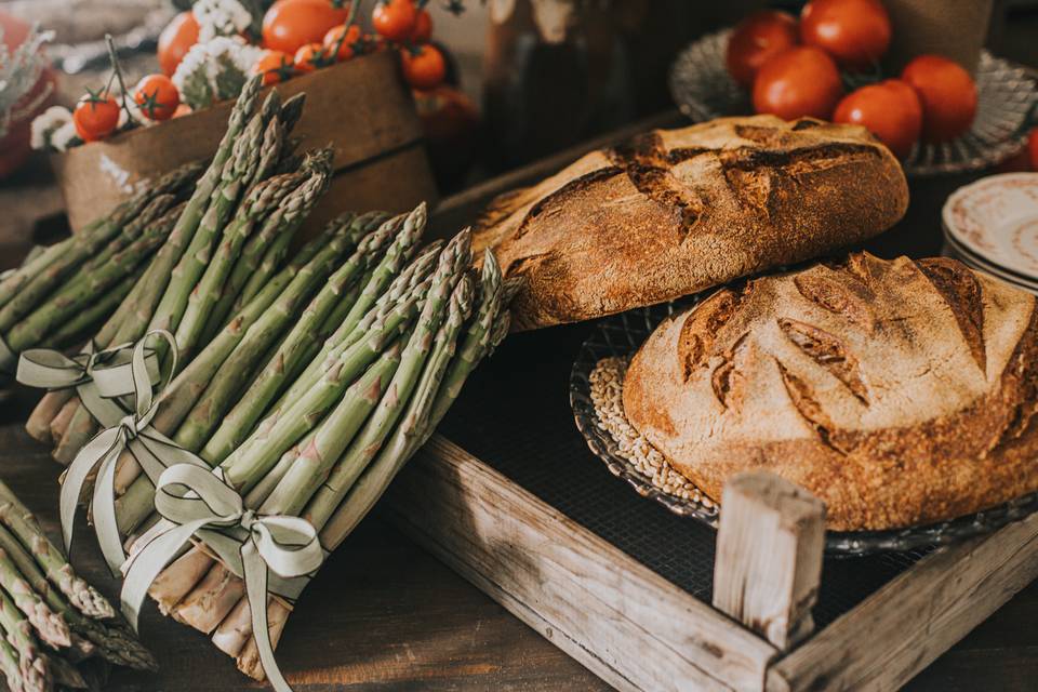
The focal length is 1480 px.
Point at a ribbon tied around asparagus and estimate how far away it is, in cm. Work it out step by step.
Position in the image: (116, 444)
Endpoints: (68, 548), (161, 330)
Apparent size = sqrt((161 - 68)^2 + (548 - 330)^2) = 237 px
True size ≈ 12.5 cm
Depth = focal length * true size / apparent size = 1480 * 12.5 / 237 = 78.1 cm
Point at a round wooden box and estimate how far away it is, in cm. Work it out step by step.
Position in the image: (328, 119)
Endpoints: (55, 171), (418, 129)
Apparent size = sqrt((418 - 55)^2 + (171 - 129)^2) = 365 px
True size ≈ 23.7 cm
Depth = focal length * true size / apparent size = 1480 * 23.7 / 365 = 96.1 cm
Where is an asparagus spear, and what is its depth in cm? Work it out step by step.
Position in the image: (215, 362)
Endpoints: (116, 514), (334, 237)
Apparent size = sqrt((334 - 116)^2 + (514 - 237)^2) = 352 px
True size ≈ 19.4 cm
Depth = focal length * true size / apparent size = 1480 * 19.4 / 352 = 81.6 cm
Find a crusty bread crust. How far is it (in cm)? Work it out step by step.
Position in the image: (688, 213)
Endpoints: (477, 249), (899, 164)
Apparent size = sqrt((899 - 477)^2 + (249 - 164)^2) = 430 px
True size ≈ 23.6 cm
Depth = focal length * true size / apparent size = 1480 * 23.6 / 430 = 81.2 cm
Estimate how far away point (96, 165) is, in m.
0.91
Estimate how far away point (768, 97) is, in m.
1.04
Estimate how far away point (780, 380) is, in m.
0.71
